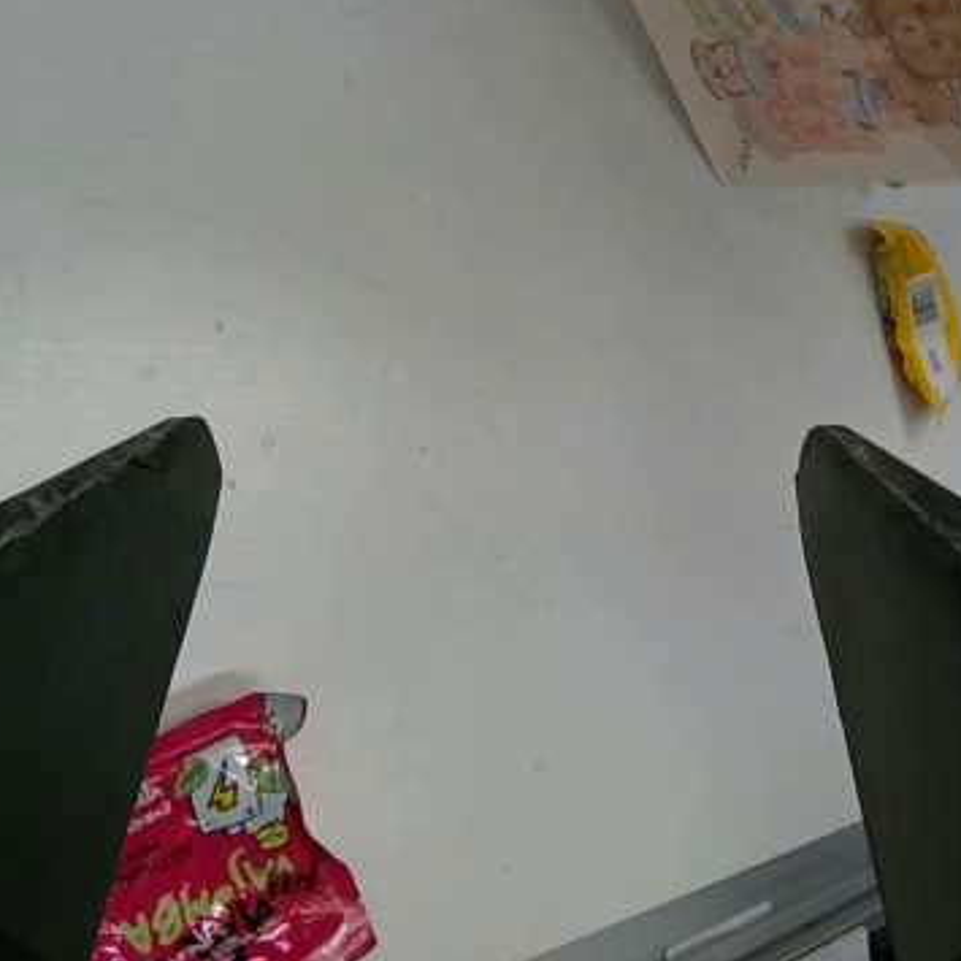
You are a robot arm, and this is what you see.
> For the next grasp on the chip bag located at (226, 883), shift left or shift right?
left
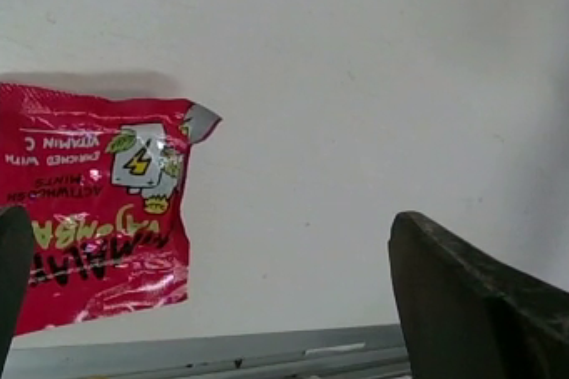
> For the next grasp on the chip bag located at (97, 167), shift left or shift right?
left
